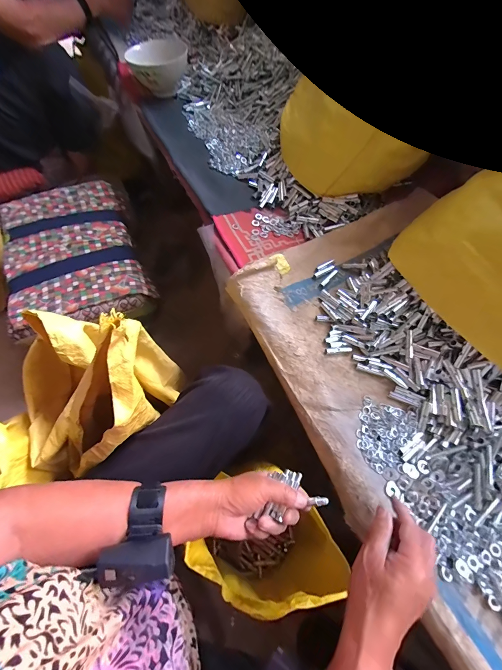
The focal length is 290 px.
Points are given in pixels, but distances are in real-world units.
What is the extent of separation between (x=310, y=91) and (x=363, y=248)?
1.028ft

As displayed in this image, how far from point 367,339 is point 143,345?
34.1 centimetres

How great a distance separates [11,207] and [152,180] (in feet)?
1.64

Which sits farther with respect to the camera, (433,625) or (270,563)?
(270,563)

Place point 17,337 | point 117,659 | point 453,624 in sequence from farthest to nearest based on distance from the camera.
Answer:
point 17,337
point 453,624
point 117,659

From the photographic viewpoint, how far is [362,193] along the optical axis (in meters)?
0.60

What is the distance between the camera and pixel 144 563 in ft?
0.90

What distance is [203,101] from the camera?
30.17 inches

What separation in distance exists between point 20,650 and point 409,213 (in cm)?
75.6

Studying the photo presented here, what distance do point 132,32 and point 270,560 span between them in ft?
5.03

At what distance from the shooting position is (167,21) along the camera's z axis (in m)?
0.92

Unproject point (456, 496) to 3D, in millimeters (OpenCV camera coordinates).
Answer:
(264, 207, 378)

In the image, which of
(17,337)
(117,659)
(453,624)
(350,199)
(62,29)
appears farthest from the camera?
(62,29)

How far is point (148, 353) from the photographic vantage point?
46.1 cm

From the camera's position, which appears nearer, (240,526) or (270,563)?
(240,526)

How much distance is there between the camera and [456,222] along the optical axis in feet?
1.33

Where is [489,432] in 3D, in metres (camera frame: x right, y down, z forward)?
(0.329, 0.134, 0.405)

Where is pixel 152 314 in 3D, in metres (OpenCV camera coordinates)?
(-0.353, -0.072, 1.049)

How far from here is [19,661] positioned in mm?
195

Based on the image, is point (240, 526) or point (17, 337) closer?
point (240, 526)

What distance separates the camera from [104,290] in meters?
0.69

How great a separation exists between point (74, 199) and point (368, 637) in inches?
40.33

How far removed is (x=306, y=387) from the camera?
1.450 ft
